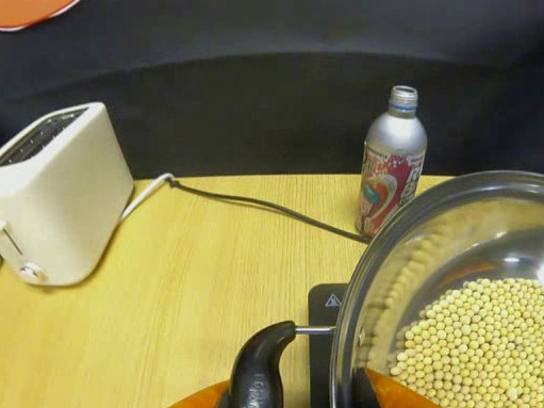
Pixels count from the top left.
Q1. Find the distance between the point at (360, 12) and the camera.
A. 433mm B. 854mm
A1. A

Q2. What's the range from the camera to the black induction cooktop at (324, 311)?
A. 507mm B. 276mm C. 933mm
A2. B

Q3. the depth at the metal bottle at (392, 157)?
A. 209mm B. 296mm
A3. B

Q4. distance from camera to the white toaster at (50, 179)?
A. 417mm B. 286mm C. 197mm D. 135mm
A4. B

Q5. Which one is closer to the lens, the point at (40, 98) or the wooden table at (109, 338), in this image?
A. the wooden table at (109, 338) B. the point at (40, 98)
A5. A

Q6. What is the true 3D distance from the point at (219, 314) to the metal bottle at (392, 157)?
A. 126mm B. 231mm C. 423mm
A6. B

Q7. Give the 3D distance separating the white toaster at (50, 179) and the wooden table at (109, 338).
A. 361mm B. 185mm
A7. B

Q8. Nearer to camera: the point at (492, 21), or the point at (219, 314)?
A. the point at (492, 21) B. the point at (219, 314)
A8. B

